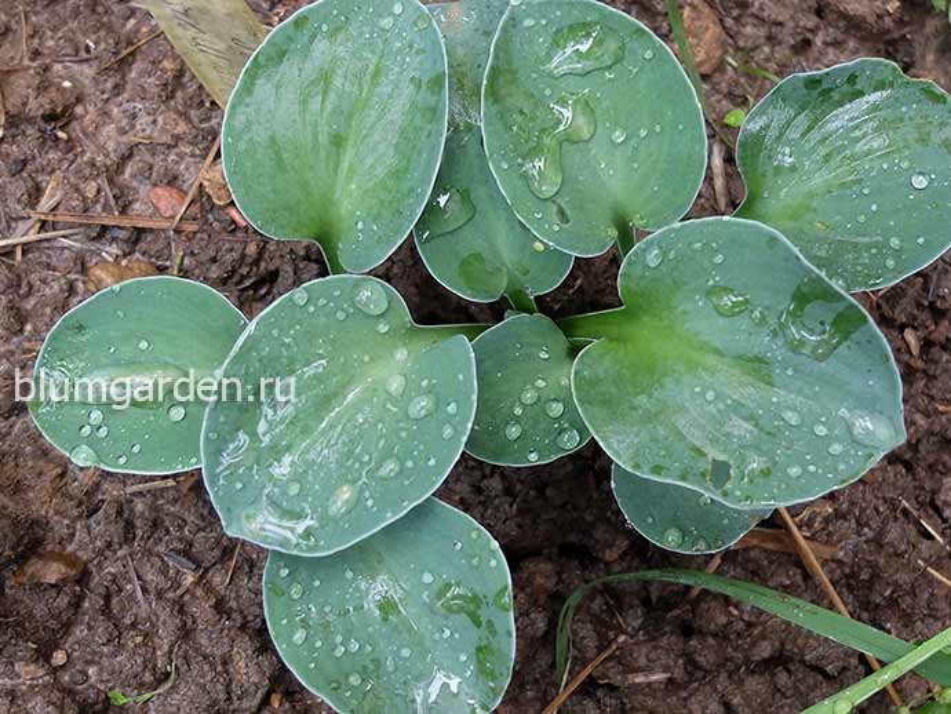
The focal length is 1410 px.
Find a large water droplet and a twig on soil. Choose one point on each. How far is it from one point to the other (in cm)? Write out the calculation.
Large water droplet: pixel (553, 141), depth: about 29.9 cm
Twig on soil: pixel (117, 221), depth: about 35.5 cm
Difference across the image: about 10.7 cm
Depth difference = 35.5 - 29.9 = 5.6 cm
Total distance = sqrt(difference across the image^2 + depth difference^2) = sqrt(10.7^2 + 5.6^2) = 12.1 cm
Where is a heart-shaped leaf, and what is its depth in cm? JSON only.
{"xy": [736, 370], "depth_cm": 27.9}
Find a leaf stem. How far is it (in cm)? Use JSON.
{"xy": [593, 324], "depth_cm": 31.4}
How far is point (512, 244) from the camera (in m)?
0.316
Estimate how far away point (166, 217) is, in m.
0.358
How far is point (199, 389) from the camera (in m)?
0.307
